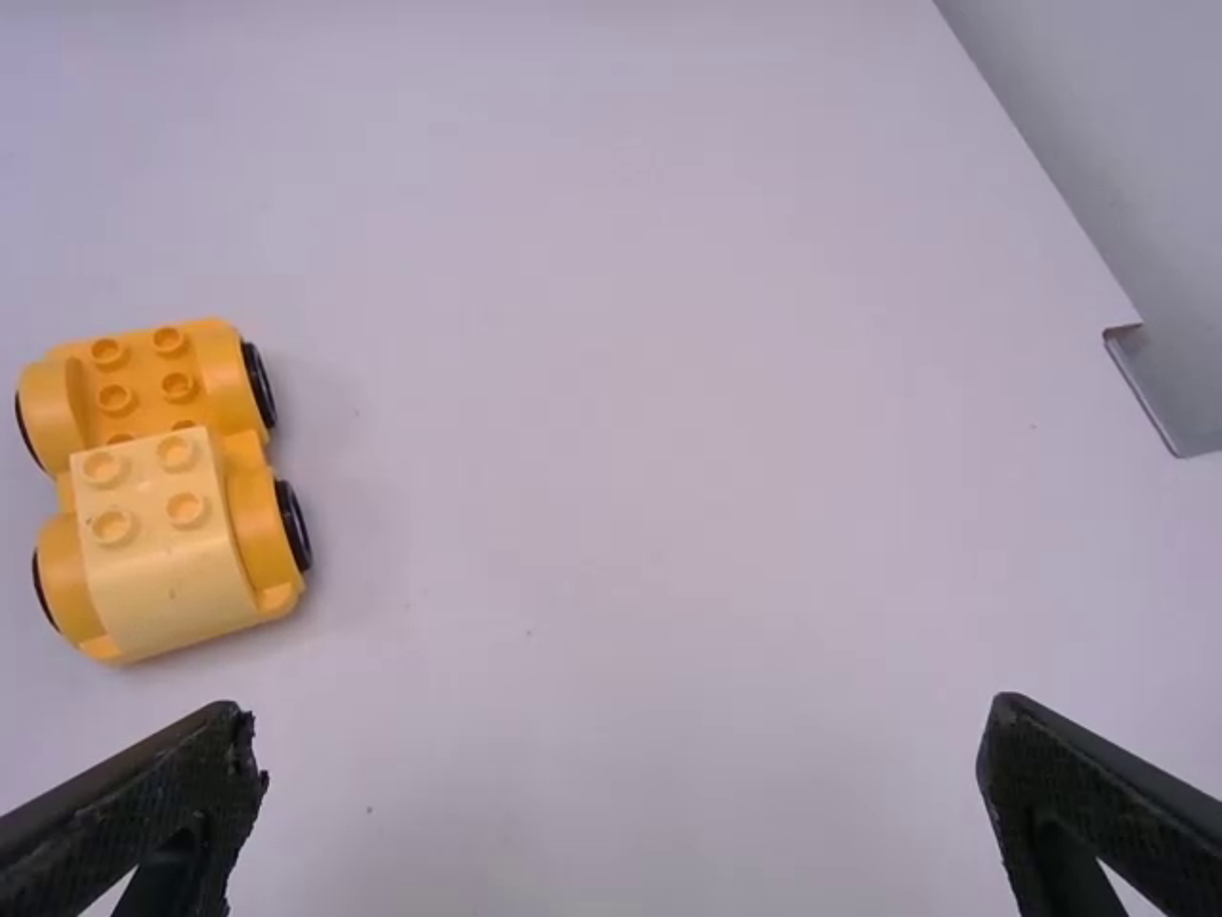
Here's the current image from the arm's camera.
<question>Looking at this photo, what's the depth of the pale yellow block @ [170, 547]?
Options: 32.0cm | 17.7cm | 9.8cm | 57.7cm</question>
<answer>17.7cm</answer>
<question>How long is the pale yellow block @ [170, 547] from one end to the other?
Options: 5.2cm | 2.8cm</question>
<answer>5.2cm</answer>
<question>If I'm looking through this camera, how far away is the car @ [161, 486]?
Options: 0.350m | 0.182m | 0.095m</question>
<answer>0.182m</answer>
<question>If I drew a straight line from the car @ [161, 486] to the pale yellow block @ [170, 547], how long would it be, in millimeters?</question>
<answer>16mm</answer>
